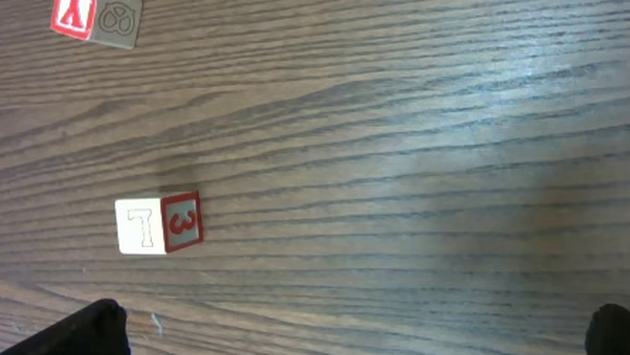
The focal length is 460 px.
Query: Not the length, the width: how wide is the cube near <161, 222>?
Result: Maybe 1.1 inches.
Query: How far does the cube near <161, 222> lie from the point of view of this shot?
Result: The depth is 9.2 inches.
